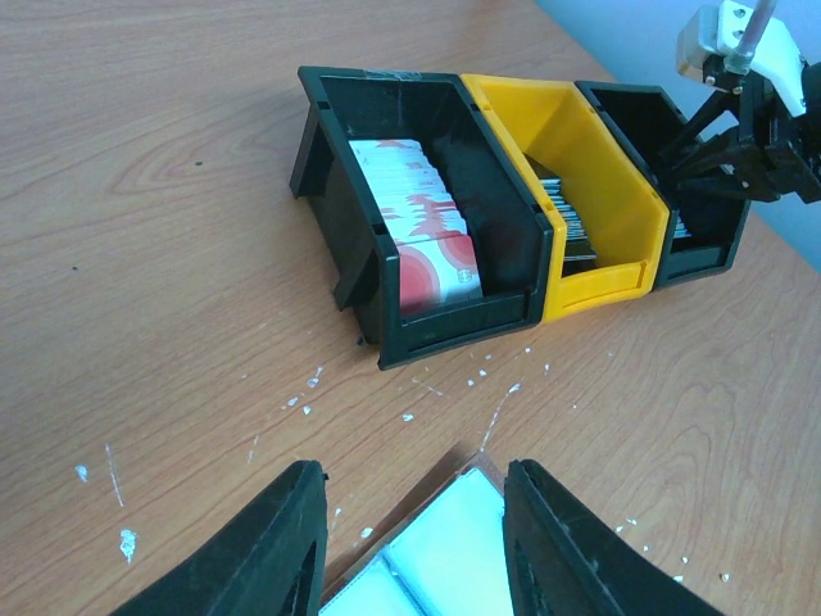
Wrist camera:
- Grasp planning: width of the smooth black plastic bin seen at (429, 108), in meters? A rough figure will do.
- 0.13 m.
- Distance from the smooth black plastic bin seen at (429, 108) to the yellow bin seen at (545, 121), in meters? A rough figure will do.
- 0.12 m.
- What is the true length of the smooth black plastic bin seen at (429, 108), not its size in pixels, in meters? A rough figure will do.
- 0.19 m.
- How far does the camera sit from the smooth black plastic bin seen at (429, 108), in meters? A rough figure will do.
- 0.36 m.
